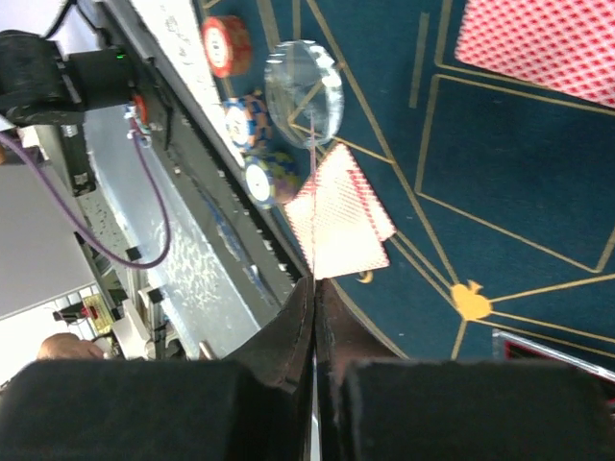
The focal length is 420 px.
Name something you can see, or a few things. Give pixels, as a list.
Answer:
- clear disc (303,82)

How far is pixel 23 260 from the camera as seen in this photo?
2.19 meters

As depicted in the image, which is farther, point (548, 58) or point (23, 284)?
point (23, 284)

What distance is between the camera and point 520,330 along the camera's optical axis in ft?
0.63

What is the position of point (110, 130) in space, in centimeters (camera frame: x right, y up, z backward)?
(-33.5, 17.1, -71.6)

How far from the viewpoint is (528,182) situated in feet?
0.55

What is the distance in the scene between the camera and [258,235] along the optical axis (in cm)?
39.3

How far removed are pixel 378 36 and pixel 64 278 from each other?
245.1 cm

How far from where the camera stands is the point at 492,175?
0.584 ft

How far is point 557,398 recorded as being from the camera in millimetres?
31

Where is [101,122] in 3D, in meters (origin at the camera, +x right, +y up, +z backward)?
(-0.372, 0.195, -0.759)

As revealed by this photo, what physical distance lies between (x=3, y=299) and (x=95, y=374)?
8.363 ft

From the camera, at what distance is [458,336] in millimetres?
226

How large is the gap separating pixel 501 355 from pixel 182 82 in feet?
1.24

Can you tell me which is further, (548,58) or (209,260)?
(209,260)

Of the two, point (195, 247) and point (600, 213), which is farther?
point (195, 247)

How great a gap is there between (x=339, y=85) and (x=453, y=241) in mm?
106

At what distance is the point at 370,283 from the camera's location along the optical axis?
273mm
